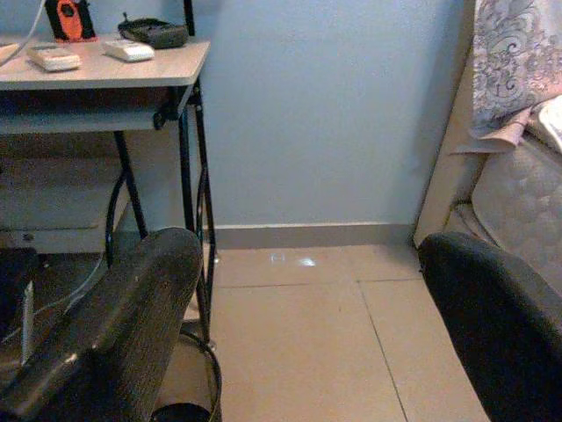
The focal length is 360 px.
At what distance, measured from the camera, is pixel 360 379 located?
854 mm

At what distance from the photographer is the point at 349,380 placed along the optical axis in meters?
0.851

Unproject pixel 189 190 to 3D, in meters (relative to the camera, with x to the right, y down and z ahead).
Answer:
(-0.188, -0.036, 0.704)

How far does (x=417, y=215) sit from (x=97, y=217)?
3.123ft

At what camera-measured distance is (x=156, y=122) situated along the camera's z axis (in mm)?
559

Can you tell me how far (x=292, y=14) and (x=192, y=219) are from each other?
1.774 feet

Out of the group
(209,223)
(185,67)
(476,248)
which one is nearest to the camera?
(476,248)

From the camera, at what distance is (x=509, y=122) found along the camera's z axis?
32.08 inches

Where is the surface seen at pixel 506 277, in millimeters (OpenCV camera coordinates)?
(43, 13, 70)

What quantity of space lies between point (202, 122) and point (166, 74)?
41.3 centimetres

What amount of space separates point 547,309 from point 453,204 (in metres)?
1.045

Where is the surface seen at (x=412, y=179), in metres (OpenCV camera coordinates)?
(0.397, -0.091, 1.125)

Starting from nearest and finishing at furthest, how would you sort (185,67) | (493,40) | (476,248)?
(476,248), (185,67), (493,40)

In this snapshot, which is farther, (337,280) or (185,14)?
(337,280)

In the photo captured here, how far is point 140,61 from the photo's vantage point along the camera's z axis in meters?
0.590

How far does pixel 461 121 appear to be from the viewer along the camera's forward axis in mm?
915

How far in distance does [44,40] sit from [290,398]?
93.2cm

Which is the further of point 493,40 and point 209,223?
point 209,223

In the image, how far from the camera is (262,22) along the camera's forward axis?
85.8 centimetres

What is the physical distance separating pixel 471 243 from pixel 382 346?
3.065 feet

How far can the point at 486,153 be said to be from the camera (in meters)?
0.898

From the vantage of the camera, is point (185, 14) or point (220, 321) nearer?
point (185, 14)

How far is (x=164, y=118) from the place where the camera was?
582 millimetres
